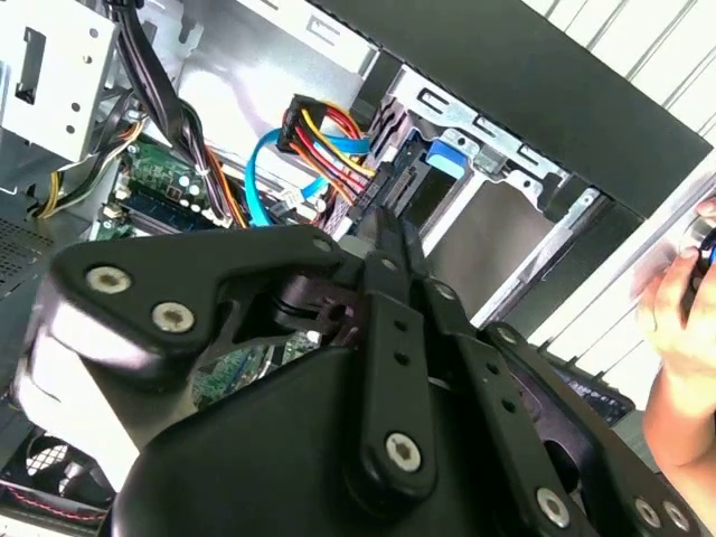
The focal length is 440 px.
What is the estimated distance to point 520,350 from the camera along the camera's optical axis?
0.377 feet

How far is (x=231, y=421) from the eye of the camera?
0.211ft

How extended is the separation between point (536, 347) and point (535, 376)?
1.208 ft

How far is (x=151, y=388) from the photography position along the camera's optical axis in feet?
0.226

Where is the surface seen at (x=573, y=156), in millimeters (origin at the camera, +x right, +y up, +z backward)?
(84, 43, -171)

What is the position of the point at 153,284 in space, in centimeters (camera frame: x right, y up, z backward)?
(-3.4, -0.3, -7.4)

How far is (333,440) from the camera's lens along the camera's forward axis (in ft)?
0.229

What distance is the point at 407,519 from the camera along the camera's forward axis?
0.063 meters

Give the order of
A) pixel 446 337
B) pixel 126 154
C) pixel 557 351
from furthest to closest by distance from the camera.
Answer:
pixel 557 351, pixel 126 154, pixel 446 337

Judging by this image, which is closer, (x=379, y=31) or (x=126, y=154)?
(x=379, y=31)

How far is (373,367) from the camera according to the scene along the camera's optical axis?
77mm

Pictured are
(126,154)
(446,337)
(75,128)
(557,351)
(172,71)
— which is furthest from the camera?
(557,351)

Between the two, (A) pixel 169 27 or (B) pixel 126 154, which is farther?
(B) pixel 126 154

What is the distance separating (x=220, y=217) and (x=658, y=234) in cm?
36.5

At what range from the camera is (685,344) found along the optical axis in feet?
1.241

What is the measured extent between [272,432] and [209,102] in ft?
1.034

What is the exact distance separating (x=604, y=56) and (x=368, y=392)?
34.0cm

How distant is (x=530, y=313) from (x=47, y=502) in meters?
0.354

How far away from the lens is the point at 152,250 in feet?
0.265

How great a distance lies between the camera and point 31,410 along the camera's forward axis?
0.078 m

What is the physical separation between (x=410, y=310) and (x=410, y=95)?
9.8 centimetres

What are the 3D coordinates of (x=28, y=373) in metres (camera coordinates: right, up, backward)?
(-0.056, -0.018, -0.075)

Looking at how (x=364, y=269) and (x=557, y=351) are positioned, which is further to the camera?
(x=557, y=351)
